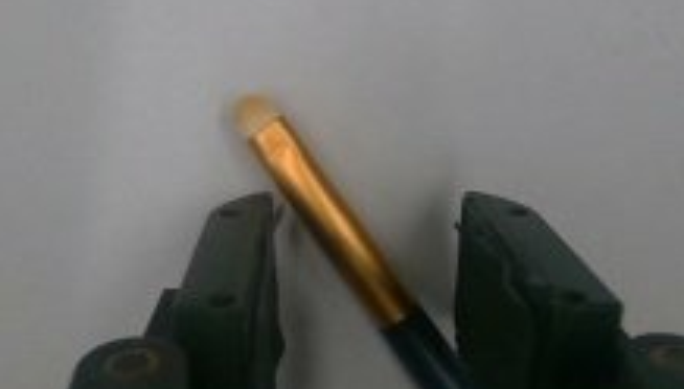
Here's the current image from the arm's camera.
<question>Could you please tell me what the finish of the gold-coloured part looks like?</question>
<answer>It looks smooth and shiny, with a metallic sheen.</answer>
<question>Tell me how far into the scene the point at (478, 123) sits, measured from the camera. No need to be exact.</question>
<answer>0.11 metres</answer>
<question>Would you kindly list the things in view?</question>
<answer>A brush and two dark gripper fingers.</answer>
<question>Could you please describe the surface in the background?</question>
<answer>It is a plain, light grey surface.</answer>
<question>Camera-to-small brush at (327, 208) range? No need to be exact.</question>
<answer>0.10 metres</answer>
